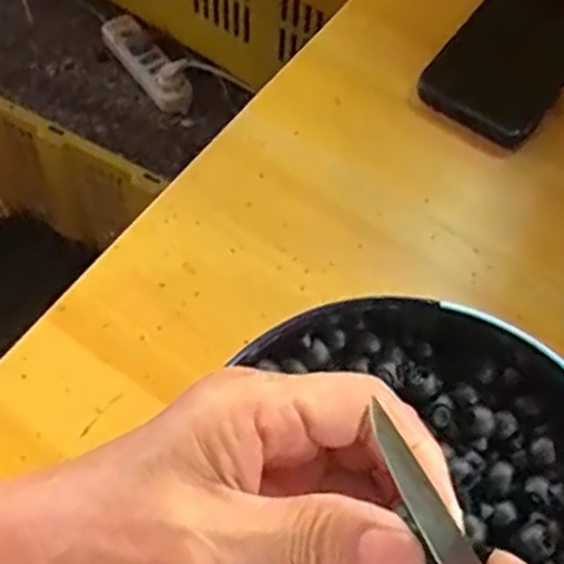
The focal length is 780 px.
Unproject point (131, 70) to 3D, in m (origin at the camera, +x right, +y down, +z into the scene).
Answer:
(-0.224, -0.314, 1.154)

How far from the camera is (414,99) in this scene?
19.91 inches

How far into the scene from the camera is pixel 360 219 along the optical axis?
0.47 meters

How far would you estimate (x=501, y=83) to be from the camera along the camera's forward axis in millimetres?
507

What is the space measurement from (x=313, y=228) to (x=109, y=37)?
2.789 feet

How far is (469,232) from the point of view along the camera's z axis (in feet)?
1.52

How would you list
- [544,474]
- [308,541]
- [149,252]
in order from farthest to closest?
1. [149,252]
2. [544,474]
3. [308,541]

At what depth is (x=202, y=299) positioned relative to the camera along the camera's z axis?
437 millimetres

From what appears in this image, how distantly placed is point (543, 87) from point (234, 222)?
0.23 metres

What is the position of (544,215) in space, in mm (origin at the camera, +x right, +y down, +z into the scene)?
(160, -40, 471)

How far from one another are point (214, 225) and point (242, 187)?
0.03 meters

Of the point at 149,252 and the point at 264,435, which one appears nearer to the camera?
the point at 264,435

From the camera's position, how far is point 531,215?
0.47 meters

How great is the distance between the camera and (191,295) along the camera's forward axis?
1.431 ft

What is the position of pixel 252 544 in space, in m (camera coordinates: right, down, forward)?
(-0.008, 0.072, 0.219)

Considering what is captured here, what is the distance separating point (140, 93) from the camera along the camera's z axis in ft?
3.77

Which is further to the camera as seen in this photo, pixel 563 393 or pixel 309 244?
pixel 309 244

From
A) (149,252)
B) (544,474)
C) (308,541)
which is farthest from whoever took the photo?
(149,252)

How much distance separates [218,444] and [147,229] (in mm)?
242

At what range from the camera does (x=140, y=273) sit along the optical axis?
0.44 metres

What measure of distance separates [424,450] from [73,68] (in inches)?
43.78

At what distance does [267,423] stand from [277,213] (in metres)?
0.25
